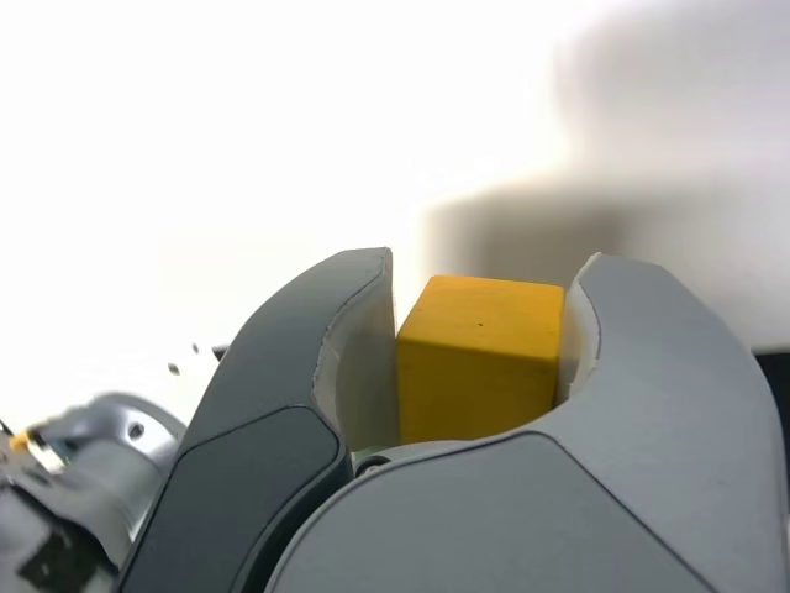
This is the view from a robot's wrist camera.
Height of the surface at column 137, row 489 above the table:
0.041 meters.
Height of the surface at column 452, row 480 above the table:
0.152 meters.
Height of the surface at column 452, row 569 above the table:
0.163 meters.
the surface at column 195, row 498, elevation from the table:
0.160 meters.
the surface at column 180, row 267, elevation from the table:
0.000 meters.
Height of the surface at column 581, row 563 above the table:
0.159 meters.
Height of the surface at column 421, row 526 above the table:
0.159 meters.
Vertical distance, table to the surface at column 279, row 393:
0.141 meters.
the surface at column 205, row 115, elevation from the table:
0.000 meters.
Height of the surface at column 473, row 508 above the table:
0.156 meters.
